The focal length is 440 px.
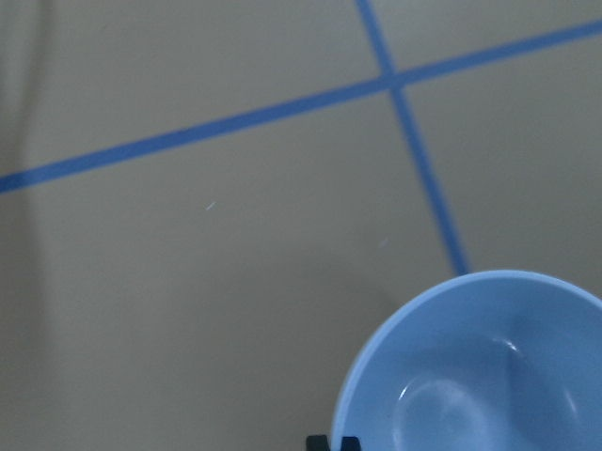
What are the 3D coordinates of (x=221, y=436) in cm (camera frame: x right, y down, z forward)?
(-4.2, 11.1, 23.2)

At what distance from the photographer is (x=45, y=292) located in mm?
238

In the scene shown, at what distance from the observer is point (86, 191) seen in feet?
0.826

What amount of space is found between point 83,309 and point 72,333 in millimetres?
13

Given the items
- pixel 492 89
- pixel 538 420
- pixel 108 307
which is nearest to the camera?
pixel 538 420

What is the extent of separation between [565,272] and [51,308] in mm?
301

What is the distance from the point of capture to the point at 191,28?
0.279 meters

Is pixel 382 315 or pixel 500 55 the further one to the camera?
pixel 500 55

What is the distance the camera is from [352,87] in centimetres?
28.1

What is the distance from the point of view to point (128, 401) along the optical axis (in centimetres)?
23.1

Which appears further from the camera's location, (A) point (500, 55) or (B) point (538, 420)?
(A) point (500, 55)

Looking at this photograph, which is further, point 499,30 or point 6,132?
point 499,30

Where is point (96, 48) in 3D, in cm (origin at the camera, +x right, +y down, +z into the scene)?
(-12.7, -11.1, 27.0)

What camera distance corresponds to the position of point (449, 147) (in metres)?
0.278

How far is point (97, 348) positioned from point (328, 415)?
13.1cm

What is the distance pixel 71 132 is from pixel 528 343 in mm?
268

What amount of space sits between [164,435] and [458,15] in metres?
0.320

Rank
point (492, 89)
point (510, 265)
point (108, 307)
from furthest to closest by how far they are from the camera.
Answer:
point (492, 89)
point (510, 265)
point (108, 307)

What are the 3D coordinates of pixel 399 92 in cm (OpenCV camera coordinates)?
(6.4, -8.8, 28.3)

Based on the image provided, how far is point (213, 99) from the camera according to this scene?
271 mm

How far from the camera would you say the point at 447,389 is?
0.678 ft

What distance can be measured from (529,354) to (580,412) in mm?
30

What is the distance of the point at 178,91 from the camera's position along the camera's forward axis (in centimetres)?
27.0
